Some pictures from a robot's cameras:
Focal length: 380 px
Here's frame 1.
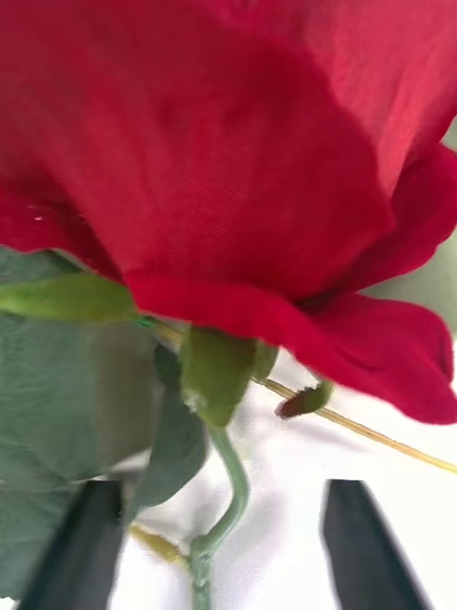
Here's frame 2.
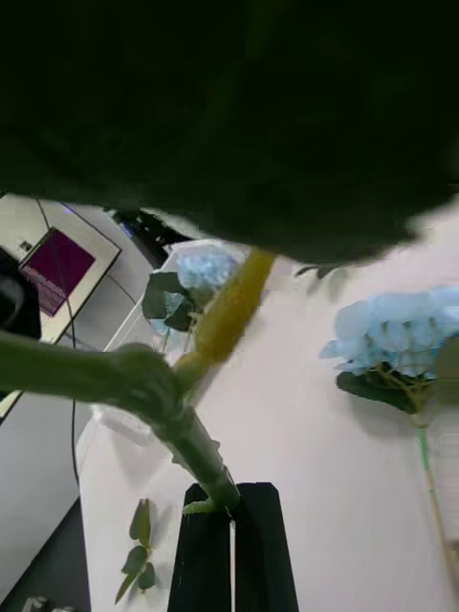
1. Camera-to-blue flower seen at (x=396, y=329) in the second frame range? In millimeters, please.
322mm
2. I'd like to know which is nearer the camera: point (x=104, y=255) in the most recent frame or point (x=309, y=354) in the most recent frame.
Point (x=309, y=354) in the most recent frame
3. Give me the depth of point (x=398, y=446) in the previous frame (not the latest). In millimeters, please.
128mm
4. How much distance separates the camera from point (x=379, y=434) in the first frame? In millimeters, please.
126mm
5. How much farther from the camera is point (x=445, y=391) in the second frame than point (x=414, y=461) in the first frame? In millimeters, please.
181mm
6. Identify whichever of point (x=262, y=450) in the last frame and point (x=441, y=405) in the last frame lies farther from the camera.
Point (x=262, y=450) in the last frame
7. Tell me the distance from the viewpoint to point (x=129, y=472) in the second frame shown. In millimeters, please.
666mm
